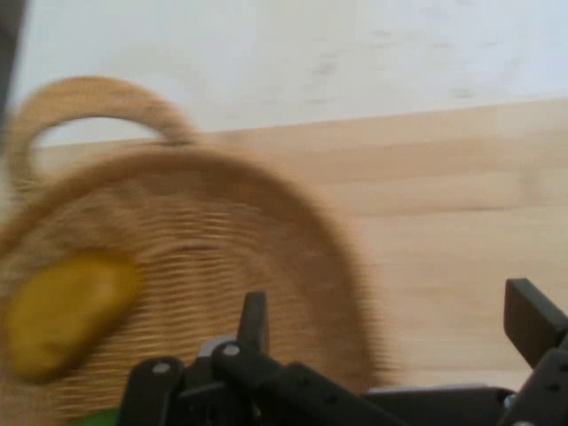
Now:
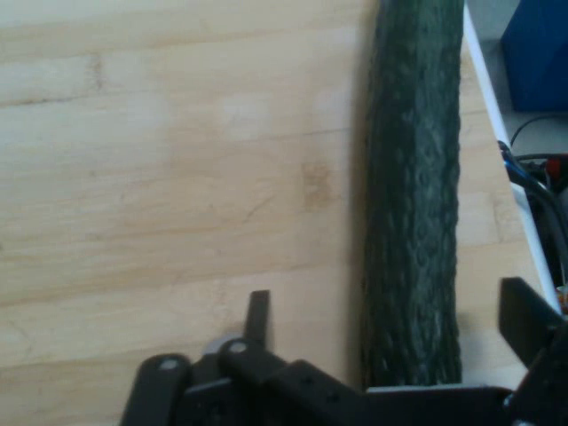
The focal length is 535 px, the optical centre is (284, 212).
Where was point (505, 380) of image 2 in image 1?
out of view
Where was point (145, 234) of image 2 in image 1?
out of view
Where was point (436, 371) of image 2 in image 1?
out of view
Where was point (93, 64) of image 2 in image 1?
[520, 179]
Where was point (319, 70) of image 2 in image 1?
out of view
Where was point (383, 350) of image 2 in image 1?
out of view
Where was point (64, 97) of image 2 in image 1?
[500, 206]
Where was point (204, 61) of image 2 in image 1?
out of view
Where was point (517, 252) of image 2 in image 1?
out of view
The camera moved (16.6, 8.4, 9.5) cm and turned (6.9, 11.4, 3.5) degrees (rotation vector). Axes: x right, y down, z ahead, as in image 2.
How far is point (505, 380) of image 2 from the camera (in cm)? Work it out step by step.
Same point in image 1: out of view, so can't triangulate
Depth by eye ≈ 20.5 cm
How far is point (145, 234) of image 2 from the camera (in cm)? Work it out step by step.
Same point in image 1: out of view, so can't triangulate
Depth by eye ≈ 22.4 cm
